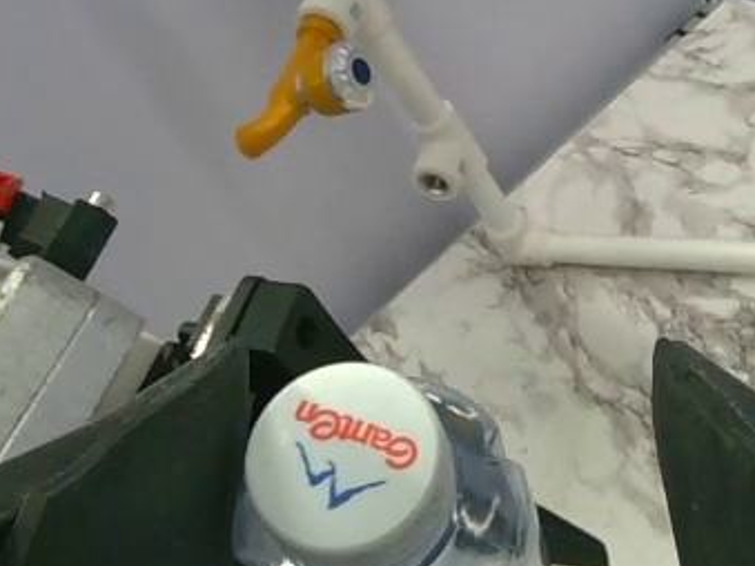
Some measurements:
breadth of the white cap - 3.4 centimeters
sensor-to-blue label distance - 12.7 centimeters
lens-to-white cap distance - 13.1 centimeters
